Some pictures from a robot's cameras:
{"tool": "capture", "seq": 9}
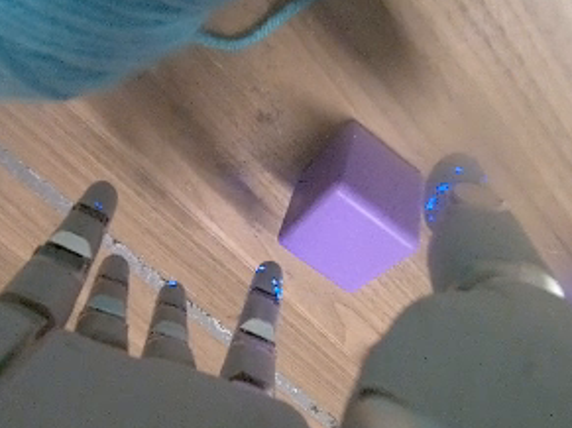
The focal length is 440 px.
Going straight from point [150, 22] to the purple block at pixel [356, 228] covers 10cm.
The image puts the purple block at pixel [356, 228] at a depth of 17cm.
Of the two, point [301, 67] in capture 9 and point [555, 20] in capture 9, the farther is point [301, 67] in capture 9.
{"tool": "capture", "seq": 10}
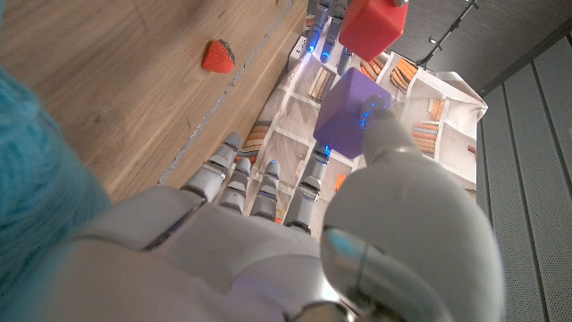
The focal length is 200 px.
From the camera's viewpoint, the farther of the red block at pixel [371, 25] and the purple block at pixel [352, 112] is the red block.
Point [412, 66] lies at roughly 89cm from the camera.
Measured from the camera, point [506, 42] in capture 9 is 16cm away.
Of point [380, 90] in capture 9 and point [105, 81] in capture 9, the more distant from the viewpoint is point [380, 90] in capture 9.
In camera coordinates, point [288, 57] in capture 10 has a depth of 78cm.
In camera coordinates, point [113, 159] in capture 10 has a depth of 22cm.
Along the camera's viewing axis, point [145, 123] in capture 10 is 24cm out.
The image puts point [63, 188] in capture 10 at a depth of 10cm.
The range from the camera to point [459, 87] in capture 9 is 17cm.
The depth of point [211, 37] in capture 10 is 30cm.
